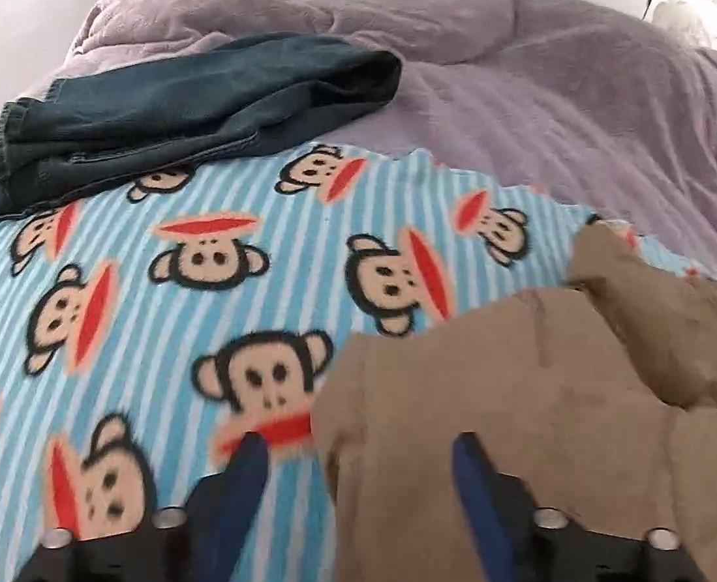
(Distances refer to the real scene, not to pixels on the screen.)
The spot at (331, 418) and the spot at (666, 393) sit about 0.23 metres from each other.
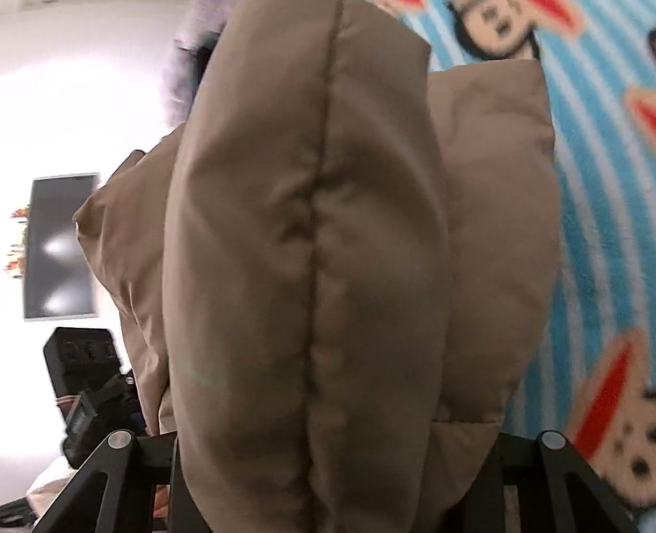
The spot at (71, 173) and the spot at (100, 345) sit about 1.59 metres from each other.
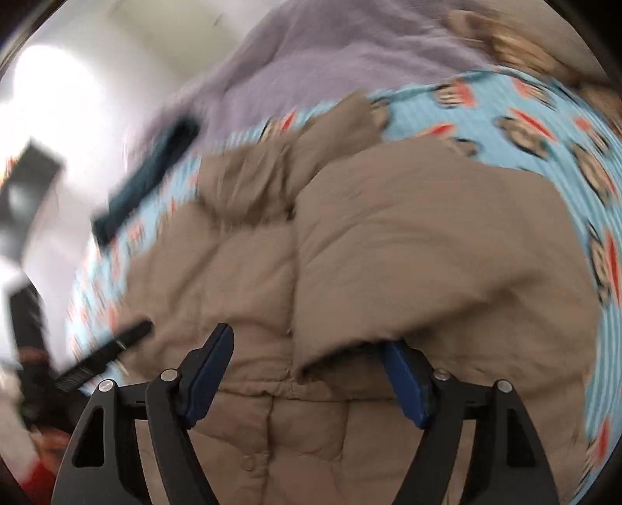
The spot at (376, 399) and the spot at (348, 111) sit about 0.27 metres from each other.
